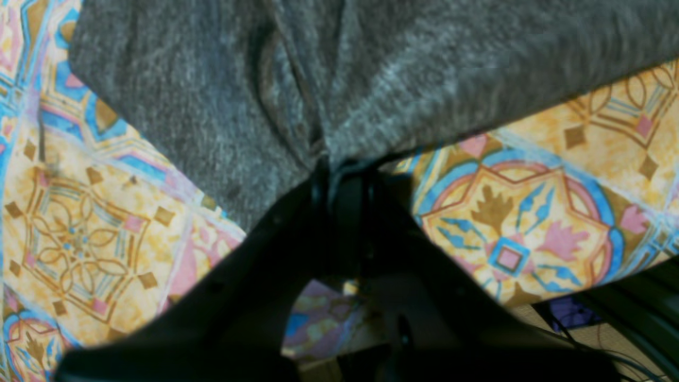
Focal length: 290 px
**Question:** Give the depth of the t-shirt @ (223, 85) relative to the camera.
a: 10.9 cm
b: 7.2 cm
**Answer:** a

**Question:** Give the depth of pixel (131, 243) relative to the camera.
a: 19.7 cm
b: 13.3 cm
**Answer:** b

**Question:** Give the depth of pixel (587, 58) relative to the camera.
a: 19.8 cm
b: 39.3 cm
c: 10.0 cm
d: 5.0 cm
**Answer:** c

**Question:** Give the depth of pixel (305, 133) relative to the camera.
a: 44.3 cm
b: 22.1 cm
c: 11.1 cm
**Answer:** c

**Question:** Give the depth of pixel (15, 294) relative to the camera.
a: 14.3 cm
b: 6.9 cm
c: 3.3 cm
d: 30.0 cm
**Answer:** a

